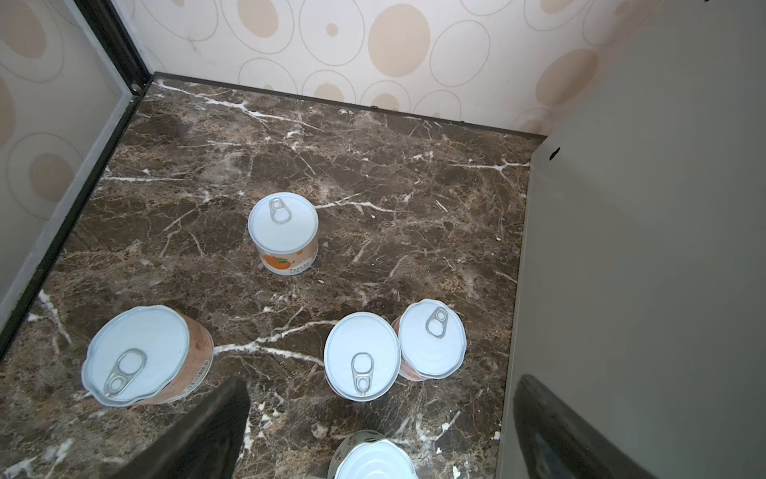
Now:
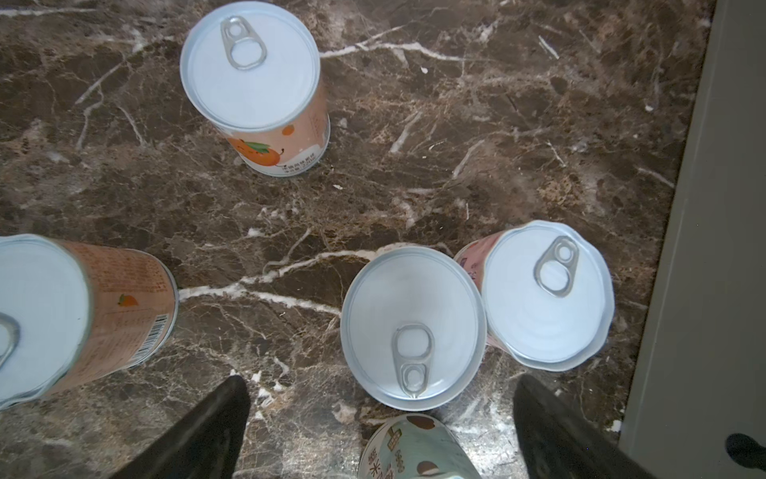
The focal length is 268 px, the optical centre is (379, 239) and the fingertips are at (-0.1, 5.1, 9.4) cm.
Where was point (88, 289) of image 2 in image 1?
[188, 335]
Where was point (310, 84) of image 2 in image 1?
[313, 231]
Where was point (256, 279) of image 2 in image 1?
[266, 339]
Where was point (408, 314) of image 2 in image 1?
[360, 348]
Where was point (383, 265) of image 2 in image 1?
[346, 322]
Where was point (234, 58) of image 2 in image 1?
[275, 217]
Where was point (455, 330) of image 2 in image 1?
[384, 356]
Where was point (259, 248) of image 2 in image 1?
[269, 319]
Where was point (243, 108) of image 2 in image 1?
[277, 241]
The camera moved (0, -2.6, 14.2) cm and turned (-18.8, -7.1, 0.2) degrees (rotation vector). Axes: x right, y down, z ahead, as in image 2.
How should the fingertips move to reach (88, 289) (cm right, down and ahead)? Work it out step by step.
In image 1: (188, 335)
Lens distortion: small
Without the rotation = (188, 335) rotated by (18.8, 7.1, -0.2) degrees = (243, 240)
Parallax in x = 243 − 88 = 155 px
Pixels from centre = 243 − 379 = -136 px
Depth = (focal length × move right − pixels from centre × move ahead) / parallax = (268 × 0 − (-136) × 14.2) / 155 = (0 − (-1931.2)) / 155 = 1931.2 / 155 = 12.5 cm
Right of the camera = (x − centre x) × depth / focal length = (88 − 379) × 12.5 / 268 = -13.6 cm
Down from the camera = (y − centre y) × depth / focal length = (289 − 239) × 12.5 / 268 = 2.3 cm
From the fingertips = (right, down, depth) − fingertips = (-13.6, 2.3, 12.5) − (-0.1, 5.1, 9.4) = (-13.5, -2.8, 3.1) cm
If I closed now, would that point be between the fingertips? no
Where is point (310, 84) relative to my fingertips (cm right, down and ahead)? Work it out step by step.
In image 1: (313, 231)
Lens distortion: small, but non-square pixels can throw off triangulation
Estimated depth ≈ 15.1 cm
Right of the camera ≈ -3.9 cm
Down from the camera ≈ -8.1 cm
From the fingertips = (right, down, depth) − fingertips = (-3.9, -8.1, 15.1) − (-0.1, 5.1, 9.4) = (-3.8, -13.2, 5.7) cm
If I closed now, would that point be between the fingertips? no
